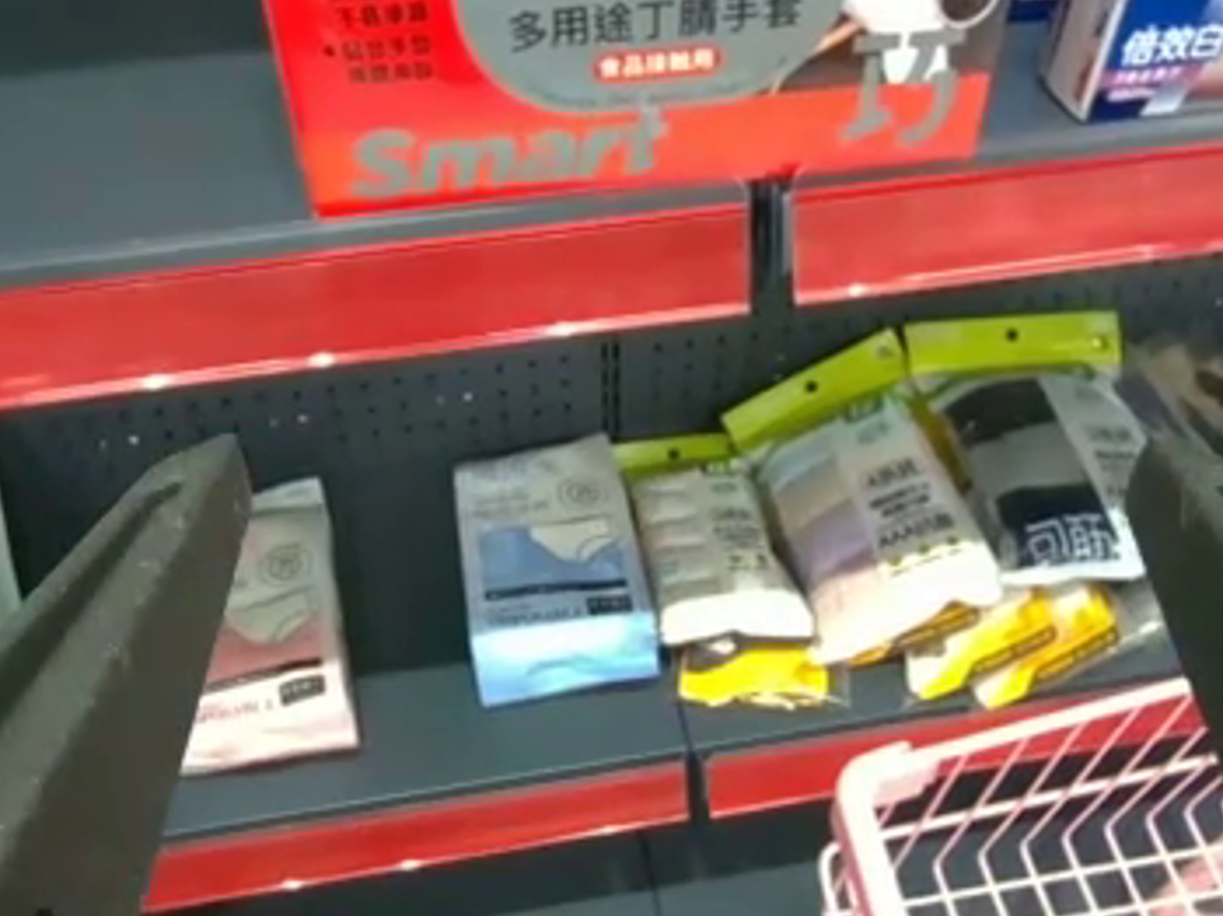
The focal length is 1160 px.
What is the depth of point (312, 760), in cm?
71.6
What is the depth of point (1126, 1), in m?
0.39
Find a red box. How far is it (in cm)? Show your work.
Location: (546, 40)
Edges: (277, 50), (997, 50)
Apparent size = 997 − 277 = 720 px
Real size ≈ 22.5 cm
Distance = focal length × real size ÷ apparent size = 1160 × 22.5 ÷ 720 = 36.2 cm
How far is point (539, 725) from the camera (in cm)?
72.9
